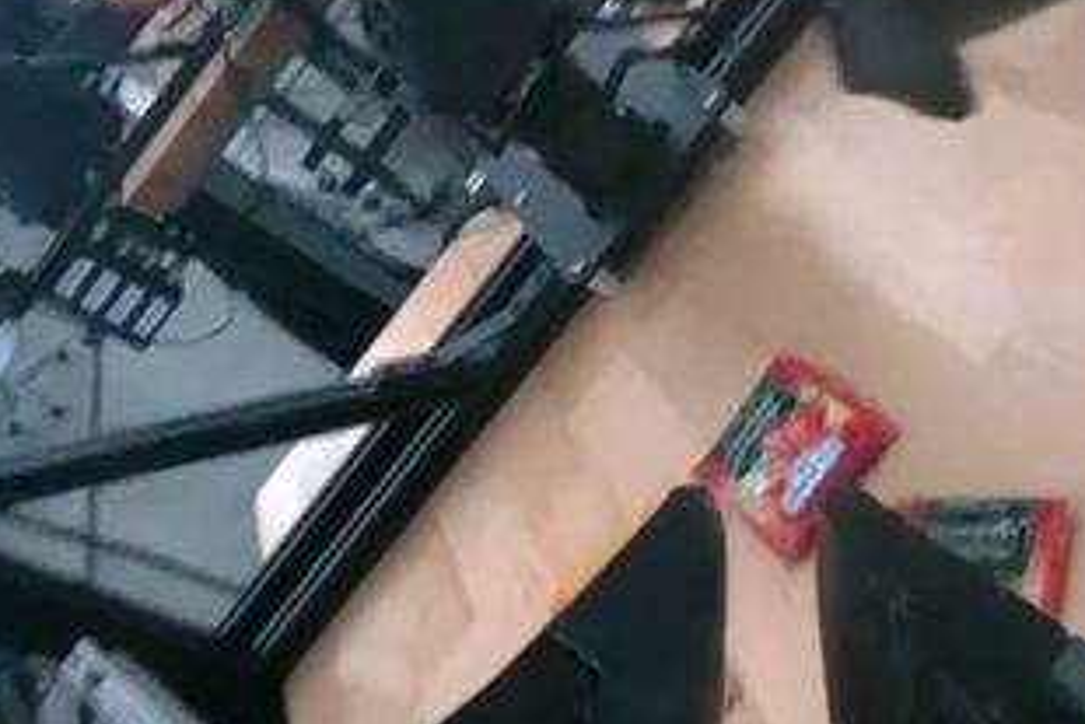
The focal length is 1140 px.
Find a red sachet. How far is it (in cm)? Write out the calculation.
Pixel: (806, 438)
Endpoints: (743, 515), (844, 386)
Size in the image = sqrt((844 - 743)**2 + (515 - 386)**2) = 164 px
True size ~ 6.4 cm
Distance from the camera = focal length * true size / size in the image = 1140 * 6.4 / 164 = 44.5 cm
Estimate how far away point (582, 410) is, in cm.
56.5
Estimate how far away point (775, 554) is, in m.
0.425
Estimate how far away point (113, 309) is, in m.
1.914
